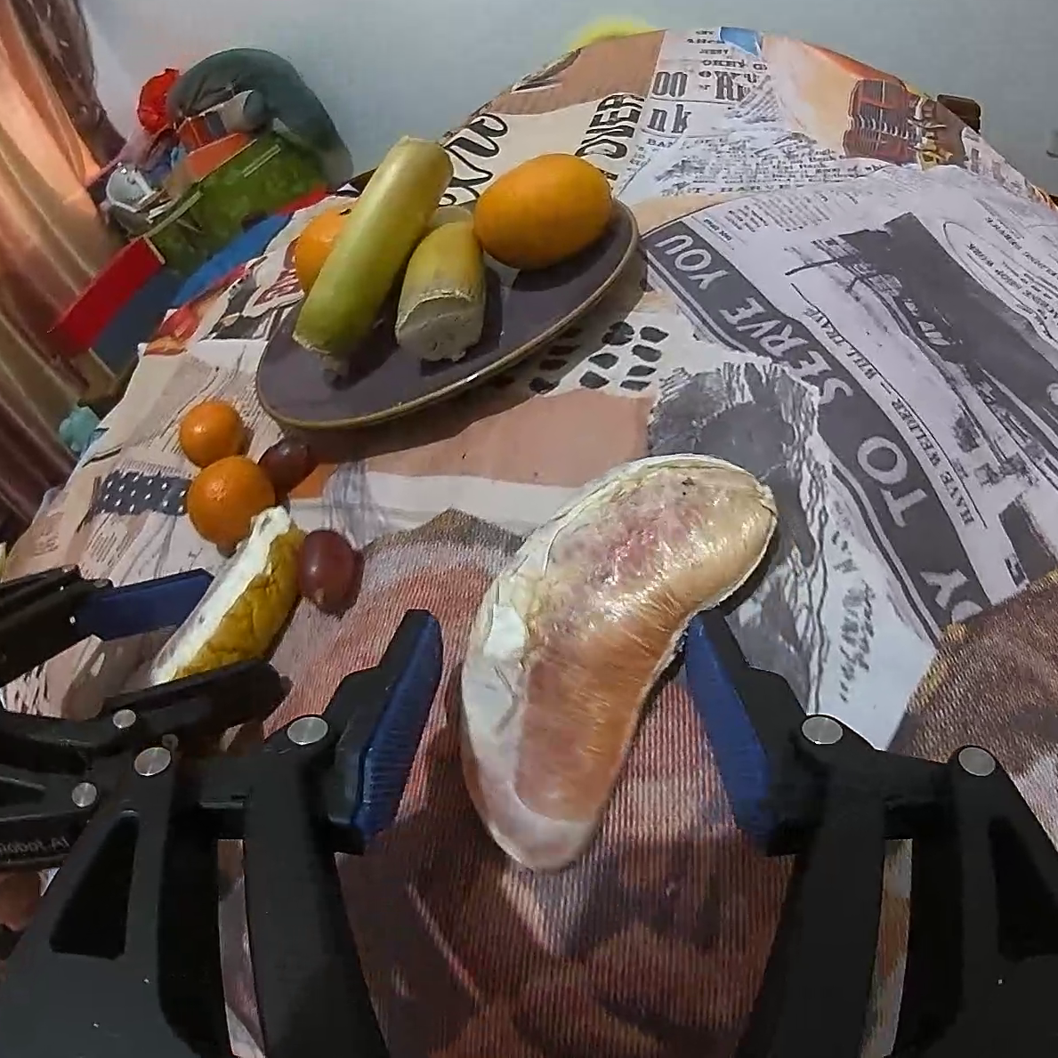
If the peeled pomelo segment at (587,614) and the small orange at (231,489) traded places, would the peeled pomelo segment then be on the left or right of the small orange at (231,489) in the photo?
Answer:
left
Trimming the picture from its left side, which would disappear sooner: the peeled pomelo segment or the small orange at (231,489)?
Answer:
the small orange
